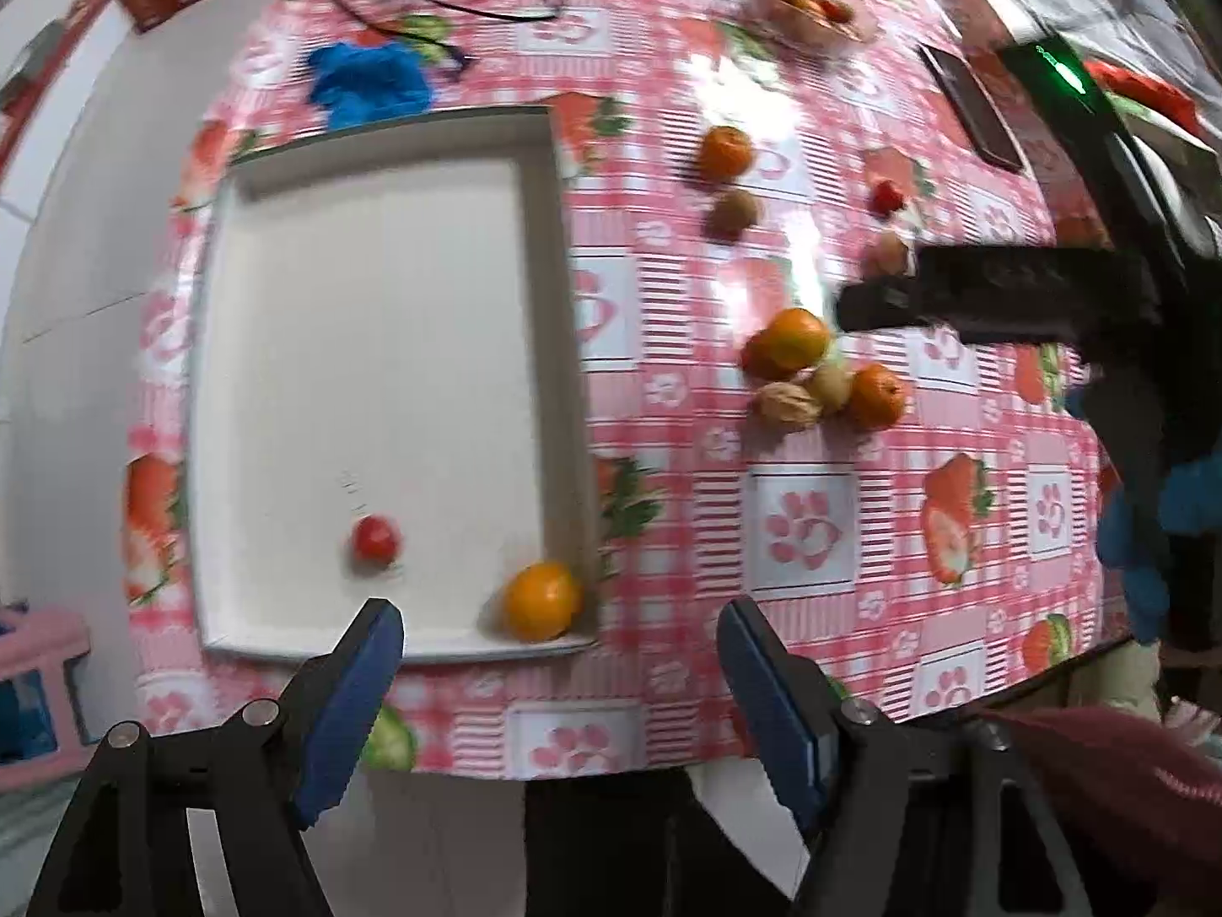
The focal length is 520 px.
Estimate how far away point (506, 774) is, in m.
0.24
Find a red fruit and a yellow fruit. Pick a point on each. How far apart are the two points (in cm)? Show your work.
Red fruit: at (943, 531), depth ≈ 26.1 cm
Yellow fruit: at (545, 596), depth ≈ 22.7 cm
Gap across the image ≈ 24.9 cm
Depth gap = 26.1 − 22.7 = 3.4 cm
Distance = √(gap across the image² + depth gap²) = √(24.9² + 3.4²) = 25.1 cm
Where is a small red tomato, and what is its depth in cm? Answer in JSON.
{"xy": [376, 542], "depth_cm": 23.1}
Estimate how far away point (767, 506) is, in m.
0.26
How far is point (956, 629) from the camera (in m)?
0.26
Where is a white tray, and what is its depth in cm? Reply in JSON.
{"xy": [385, 344], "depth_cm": 25.8}
